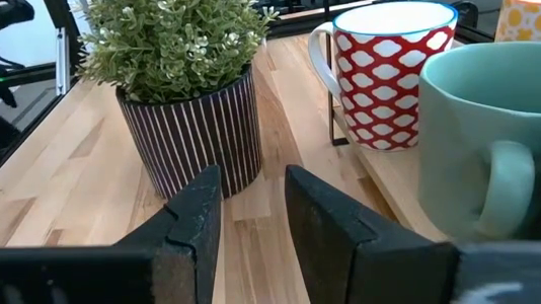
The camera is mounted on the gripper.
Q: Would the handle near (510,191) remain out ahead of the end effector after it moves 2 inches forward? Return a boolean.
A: false
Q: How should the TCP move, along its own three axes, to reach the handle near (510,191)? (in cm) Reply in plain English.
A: In the end effector's own frame, reaching the handle near (510,191) takes a move of 11.6 centimetres to the right, 2.4 centimetres down and 3.0 centimetres forward.
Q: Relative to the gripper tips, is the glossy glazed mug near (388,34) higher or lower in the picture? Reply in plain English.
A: In the picture, the glossy glazed mug near (388,34) appears higher than the gripper tips.
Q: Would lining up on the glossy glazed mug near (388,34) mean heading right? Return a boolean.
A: true
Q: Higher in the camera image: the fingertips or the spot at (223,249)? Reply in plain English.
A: In the camera image, the fingertips appear higher than the spot at (223,249).
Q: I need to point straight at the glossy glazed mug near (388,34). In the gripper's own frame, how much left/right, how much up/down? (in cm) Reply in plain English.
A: The sideways and vertical offset from the gripper's axis to the glossy glazed mug near (388,34) is 9.9 centimetres to the right and 3.3 centimetres up.
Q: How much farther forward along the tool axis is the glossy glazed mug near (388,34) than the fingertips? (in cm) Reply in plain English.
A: The forward distance from the fingertips along the approach axis to the glossy glazed mug near (388,34) is 13.2 centimetres.
